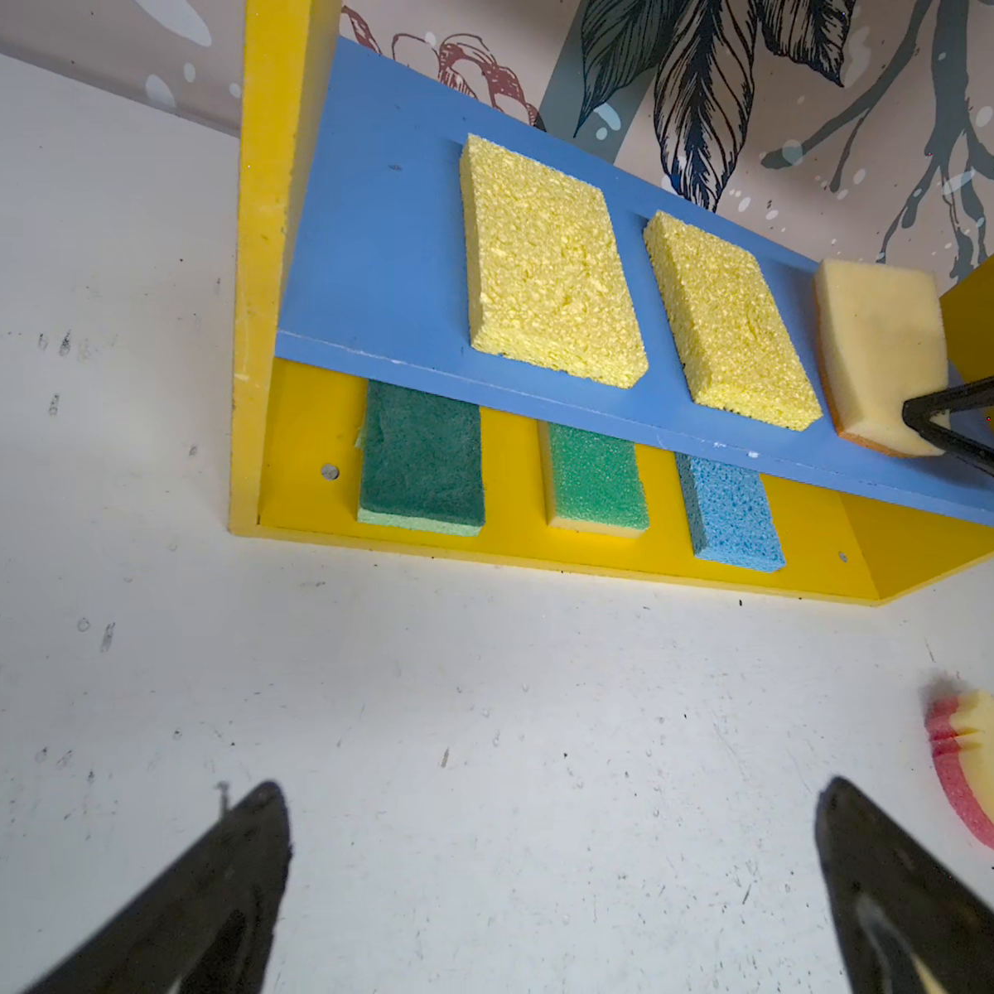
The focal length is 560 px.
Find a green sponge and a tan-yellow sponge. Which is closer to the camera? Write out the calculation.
Green sponge: pixel (423, 432), depth ≈ 33.0 cm
Tan-yellow sponge: pixel (550, 295), depth ≈ 23.3 cm
Compare the depths: 23.3 < 33.0
Closer to the camera: tan-yellow sponge
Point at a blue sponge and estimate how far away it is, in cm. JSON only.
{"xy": [727, 502], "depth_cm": 43.2}
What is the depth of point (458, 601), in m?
0.323
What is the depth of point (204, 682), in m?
0.250
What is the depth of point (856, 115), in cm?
53.4
